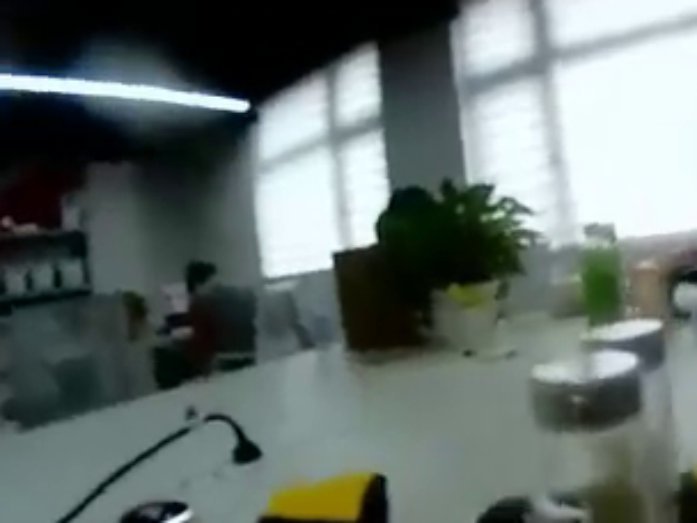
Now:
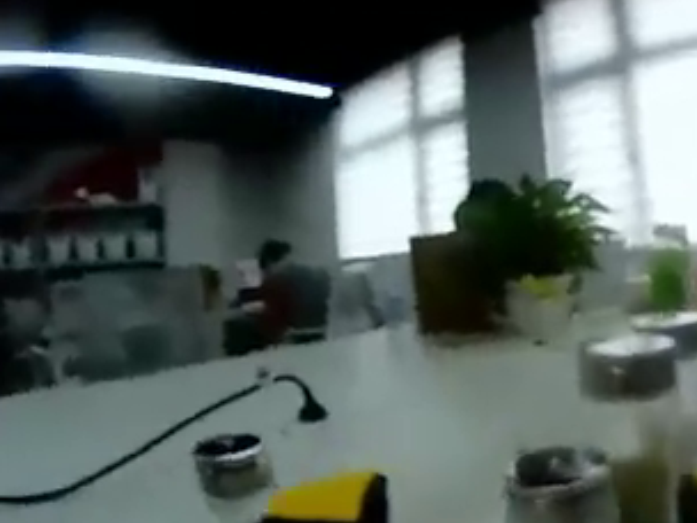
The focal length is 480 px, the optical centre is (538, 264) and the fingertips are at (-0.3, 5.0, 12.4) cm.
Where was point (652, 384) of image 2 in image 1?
[616, 411]
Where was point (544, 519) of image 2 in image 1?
out of view
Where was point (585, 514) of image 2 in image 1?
out of view
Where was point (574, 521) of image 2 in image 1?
out of view
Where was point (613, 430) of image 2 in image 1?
[574, 460]
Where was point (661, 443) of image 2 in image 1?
[628, 470]
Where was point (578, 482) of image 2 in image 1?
out of view
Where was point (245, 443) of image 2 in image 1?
[174, 510]
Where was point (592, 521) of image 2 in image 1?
out of view
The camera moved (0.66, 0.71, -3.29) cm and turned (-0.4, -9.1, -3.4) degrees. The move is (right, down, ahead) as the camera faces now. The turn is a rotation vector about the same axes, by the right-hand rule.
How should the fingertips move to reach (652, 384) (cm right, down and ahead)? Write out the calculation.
In image 1: (616, 411)
Lens distortion: small
Without the rotation = (616, 411) rotated by (0.4, 9.1, 3.4) degrees = (687, 420)
Disparity in y = 420 - 384 = 36 px
Pixels from centre = 420 - 264 = 156 px
Depth = (focal length * move down - pixels from centre * move ahead) / disparity = (480 * 0.71 - 156 * (-3.29)) / 36 = (340.8 - (-513.24)) / 36 = 854.04 / 36 = 23.7 cm
Right of the camera ~ 5.8 cm
Down from the camera ~ 6.2 cm
Offset = (right, down, depth) - fingertips = (5.8, 6.2, 23.7) - (-0.3, 5.0, 12.4) = (6.1, 1.2, 11.3) cm
Would closing now pinch that exact spot? no
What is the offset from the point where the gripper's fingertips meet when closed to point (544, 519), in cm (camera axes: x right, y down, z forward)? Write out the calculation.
In image 1: out of view, so can't triangulate
Depth ~ 16.7 cm
Right of the camera ~ 0.2 cm
Down from the camera ~ 9.9 cm
Offset = (right, down, depth) - fingertips = (0.2, 9.9, 16.7) - (-0.3, 5.0, 12.4) = (0.5, 4.9, 4.3) cm
Would closing now pinch that exact spot? no
